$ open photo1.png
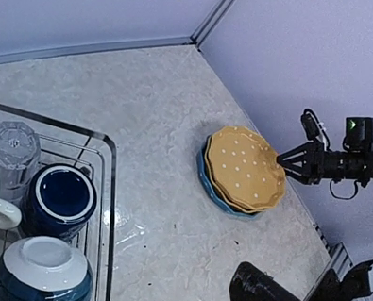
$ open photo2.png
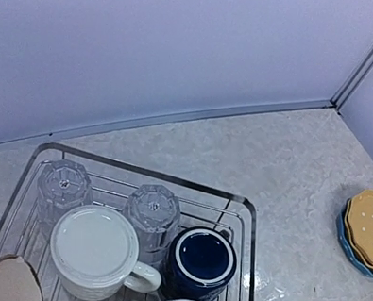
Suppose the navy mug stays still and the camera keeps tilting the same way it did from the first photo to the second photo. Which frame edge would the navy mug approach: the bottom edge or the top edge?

the bottom edge

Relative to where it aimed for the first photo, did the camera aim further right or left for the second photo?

left

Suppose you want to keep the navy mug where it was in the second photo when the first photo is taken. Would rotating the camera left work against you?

no

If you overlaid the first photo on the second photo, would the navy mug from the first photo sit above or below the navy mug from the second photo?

above

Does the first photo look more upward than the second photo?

no

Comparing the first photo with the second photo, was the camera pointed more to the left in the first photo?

no

